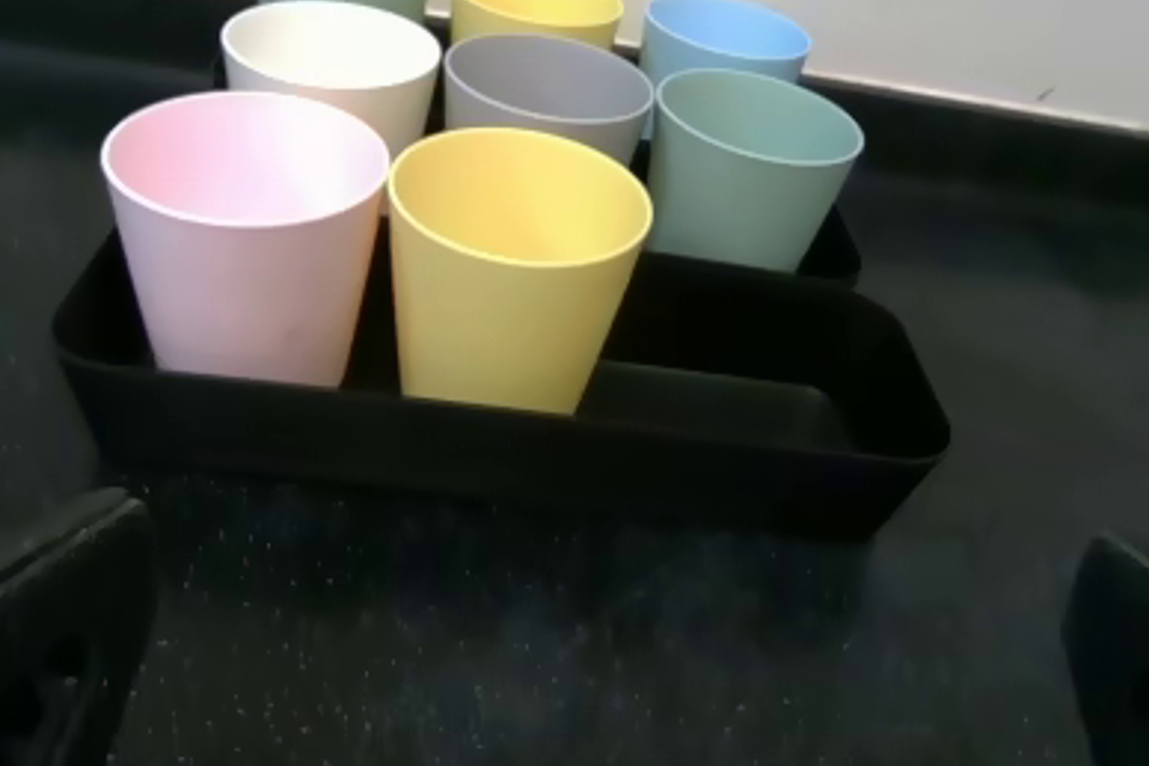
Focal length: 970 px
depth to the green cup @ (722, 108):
379 millimeters.
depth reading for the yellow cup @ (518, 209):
306 millimeters.
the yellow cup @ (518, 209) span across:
65 millimeters.
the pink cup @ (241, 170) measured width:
65 millimeters.
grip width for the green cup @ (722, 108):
66 millimeters.
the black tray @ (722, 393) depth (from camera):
348 millimeters.
